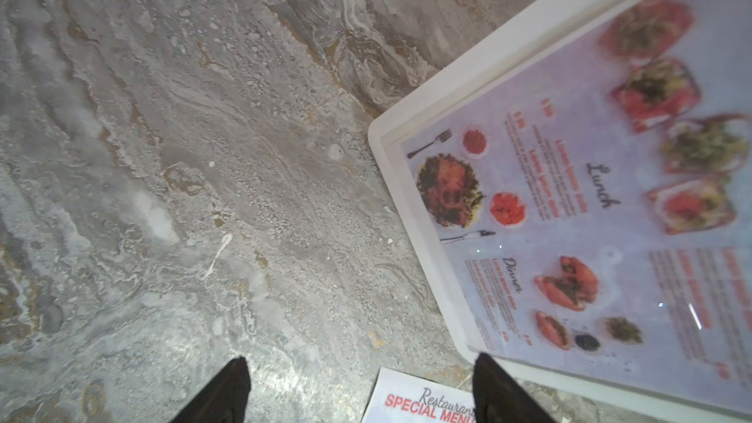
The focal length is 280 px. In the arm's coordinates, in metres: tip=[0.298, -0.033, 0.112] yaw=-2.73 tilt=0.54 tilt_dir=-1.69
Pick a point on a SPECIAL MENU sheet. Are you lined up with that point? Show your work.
SPECIAL MENU sheet: pixel (575, 209)
Where the gripper would land: (316, 286)
Offset right in the image ≈ 0.099 m
Offset up in the image ≈ 0.049 m
Image right, in the arm's axes = (cos(yaw), sin(yaw)) = (cos(-2.73), sin(-2.73)) = (-0.916, -0.400)
Image up, in the arm's axes = (-sin(yaw), cos(yaw)) = (0.400, -0.916)
Move = offset right * image right + offset up * image up = 0.099 * (-0.916, -0.400) + 0.049 * (0.400, -0.916) = (-0.071, -0.084) m
Goal = tip + move = (0.298, -0.033) + (-0.071, -0.084) = (0.227, -0.117) m
Length of the move = sqrt((-0.071)^2 + (-0.084)^2) = 0.110 m
Lined up (within 0.02 m)? 0.110 >= 0.02, so no
